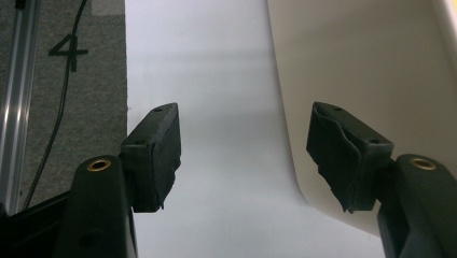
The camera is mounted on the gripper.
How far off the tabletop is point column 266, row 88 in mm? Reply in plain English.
Measured up from the tabletop, point column 266, row 88 is at 0 mm.
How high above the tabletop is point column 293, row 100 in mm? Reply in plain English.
Point column 293, row 100 is 21 mm above the tabletop.
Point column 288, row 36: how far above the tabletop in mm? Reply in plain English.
Relative to the tabletop, the height of point column 288, row 36 is 29 mm.
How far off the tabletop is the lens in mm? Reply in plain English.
The lens's height over the tabletop is 194 mm.
